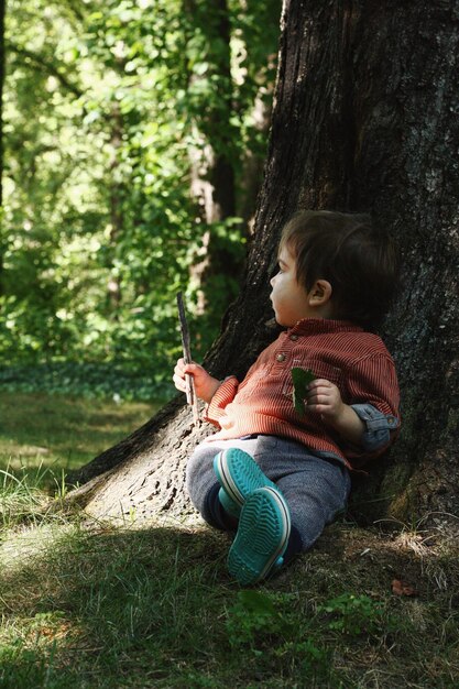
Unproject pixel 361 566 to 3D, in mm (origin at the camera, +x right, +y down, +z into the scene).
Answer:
(430, 723, 2814)

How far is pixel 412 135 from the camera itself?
337cm

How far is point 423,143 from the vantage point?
3.35 m

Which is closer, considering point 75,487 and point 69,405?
point 75,487

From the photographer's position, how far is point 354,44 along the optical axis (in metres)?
3.47

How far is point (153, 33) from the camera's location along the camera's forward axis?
1048 cm

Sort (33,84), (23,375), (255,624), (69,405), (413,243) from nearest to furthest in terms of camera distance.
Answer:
(255,624), (413,243), (69,405), (23,375), (33,84)

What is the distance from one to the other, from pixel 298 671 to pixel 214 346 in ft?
5.93

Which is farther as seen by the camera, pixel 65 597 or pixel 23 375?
pixel 23 375

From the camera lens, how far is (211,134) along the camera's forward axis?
35.1 ft

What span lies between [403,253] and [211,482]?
117 centimetres

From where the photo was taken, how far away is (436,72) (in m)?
3.33

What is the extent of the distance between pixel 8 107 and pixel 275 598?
23.9 metres

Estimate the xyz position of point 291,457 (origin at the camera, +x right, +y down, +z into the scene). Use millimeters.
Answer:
(219, 401, 3068)

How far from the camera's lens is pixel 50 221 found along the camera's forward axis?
932 inches

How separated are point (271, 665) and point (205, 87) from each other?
28.4 ft

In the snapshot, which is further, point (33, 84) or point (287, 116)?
point (33, 84)

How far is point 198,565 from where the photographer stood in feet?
9.44

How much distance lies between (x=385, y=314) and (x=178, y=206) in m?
7.63

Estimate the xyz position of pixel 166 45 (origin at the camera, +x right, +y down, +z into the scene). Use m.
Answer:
(-0.78, -3.71, 10.72)

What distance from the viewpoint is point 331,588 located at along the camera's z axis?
2.71 m

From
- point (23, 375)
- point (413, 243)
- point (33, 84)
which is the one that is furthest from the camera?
point (33, 84)

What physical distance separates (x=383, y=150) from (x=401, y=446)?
117 cm
